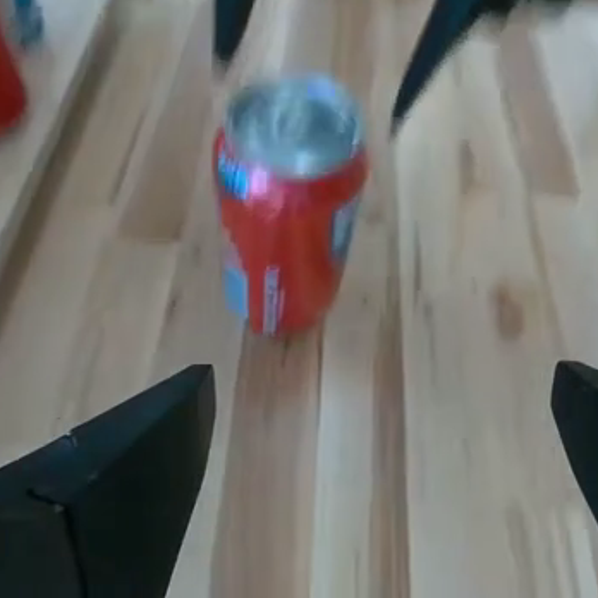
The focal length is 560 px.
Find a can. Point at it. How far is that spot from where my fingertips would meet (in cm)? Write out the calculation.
Where the fingertips would meet: at (390, 391), depth ≈ 11.0 cm
Can: at (287, 205), depth ≈ 21.1 cm
Forward = object depth − fingertip depth = 21.1 − 11.0 = 10.1 cm
Right of the fingertips ≈ -2.9 cm
Down from the fingertips ≈ -5.2 cm
Straight-line distance = √(forward² + right² + down²) = √(10.1² + (-2.9)² + (-5.2)²) = 11.7 cm
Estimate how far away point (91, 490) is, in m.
0.063
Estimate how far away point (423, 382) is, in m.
0.298
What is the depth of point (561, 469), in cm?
28.1
